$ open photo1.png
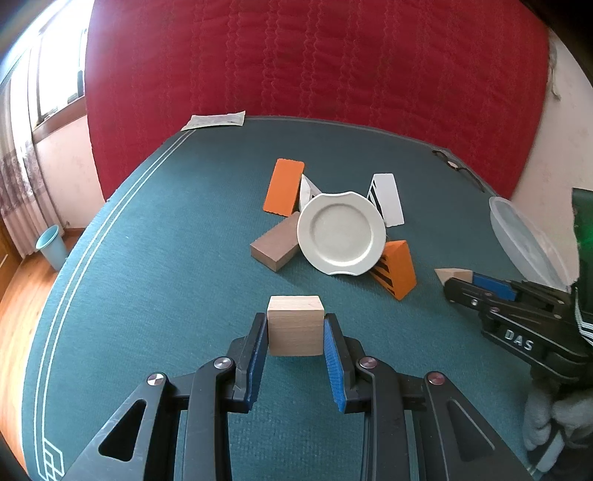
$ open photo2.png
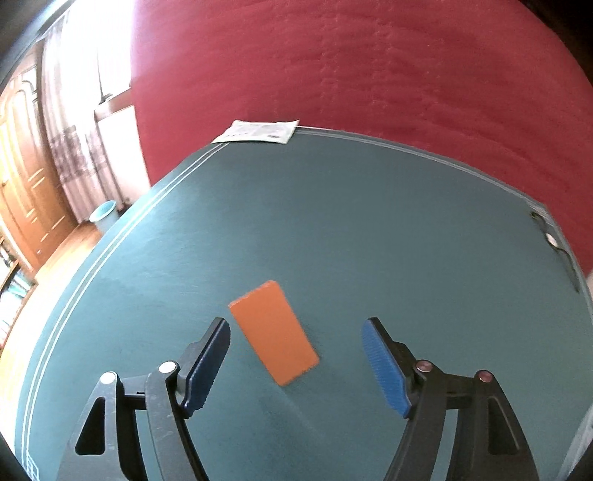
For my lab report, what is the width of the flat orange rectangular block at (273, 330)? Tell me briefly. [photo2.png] Roughly 2.9 centimeters.
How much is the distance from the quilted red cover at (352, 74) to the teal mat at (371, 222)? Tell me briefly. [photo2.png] The distance is about 33.3 centimeters.
